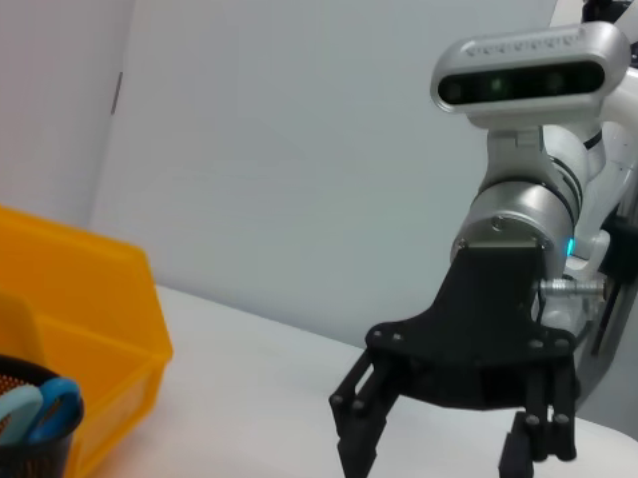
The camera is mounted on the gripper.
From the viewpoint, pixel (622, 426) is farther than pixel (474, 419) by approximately 50.0 in.
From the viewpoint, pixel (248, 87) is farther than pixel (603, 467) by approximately 5.4 in.
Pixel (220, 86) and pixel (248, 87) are 1.1 in apart.
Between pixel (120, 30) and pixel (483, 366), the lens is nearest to pixel (483, 366).
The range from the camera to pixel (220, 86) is 32.5 in.
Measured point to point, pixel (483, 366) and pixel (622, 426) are 70.2 in apart.
